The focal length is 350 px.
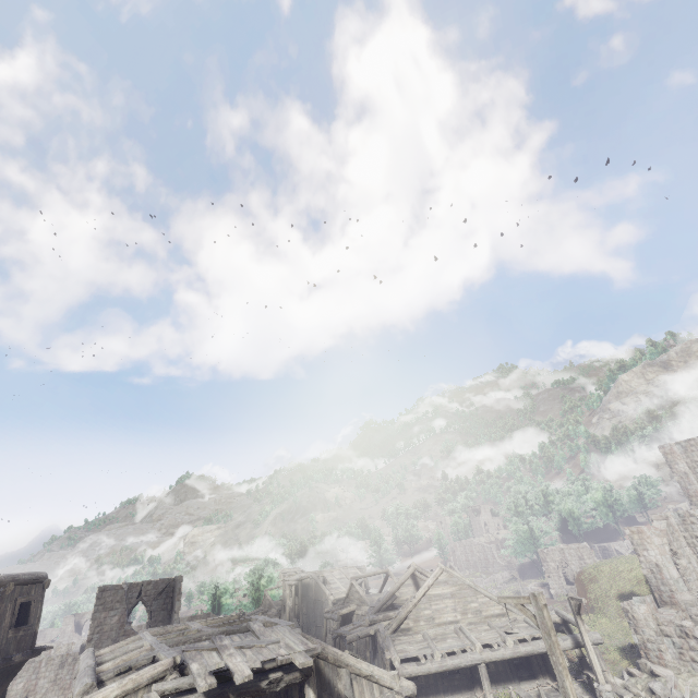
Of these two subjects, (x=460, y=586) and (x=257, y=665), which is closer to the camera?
(x=257, y=665)

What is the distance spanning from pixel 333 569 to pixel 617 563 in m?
37.9

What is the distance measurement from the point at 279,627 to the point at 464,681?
13095 mm

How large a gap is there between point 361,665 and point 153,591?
25.9 m

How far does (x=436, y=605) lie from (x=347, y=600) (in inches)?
1033

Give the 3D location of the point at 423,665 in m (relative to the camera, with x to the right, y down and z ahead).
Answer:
(3.93, 16.67, 18.36)

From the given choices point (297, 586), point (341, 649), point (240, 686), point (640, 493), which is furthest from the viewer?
point (640, 493)

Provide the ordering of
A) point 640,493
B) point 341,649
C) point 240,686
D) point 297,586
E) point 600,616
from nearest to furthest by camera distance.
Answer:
point 240,686 → point 600,616 → point 341,649 → point 297,586 → point 640,493

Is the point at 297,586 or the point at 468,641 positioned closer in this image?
the point at 468,641

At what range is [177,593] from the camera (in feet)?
95.4

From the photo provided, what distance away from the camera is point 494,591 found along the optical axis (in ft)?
192

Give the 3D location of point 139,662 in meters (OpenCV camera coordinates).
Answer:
(-7.00, 10.46, 11.64)

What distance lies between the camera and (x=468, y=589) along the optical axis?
2220 centimetres

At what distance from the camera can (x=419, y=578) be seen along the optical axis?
34.2 meters

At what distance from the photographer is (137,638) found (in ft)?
54.3

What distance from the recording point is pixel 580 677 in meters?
20.0

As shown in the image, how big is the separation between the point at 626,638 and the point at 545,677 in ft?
27.6

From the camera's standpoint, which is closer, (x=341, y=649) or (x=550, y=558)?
(x=341, y=649)

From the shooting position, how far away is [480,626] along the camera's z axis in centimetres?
2112

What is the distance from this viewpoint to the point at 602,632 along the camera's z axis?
25812mm

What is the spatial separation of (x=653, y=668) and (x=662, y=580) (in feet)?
20.5

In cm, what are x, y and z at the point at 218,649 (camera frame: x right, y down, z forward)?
(-441, 1018, 1182)

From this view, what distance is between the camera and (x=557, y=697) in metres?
18.3
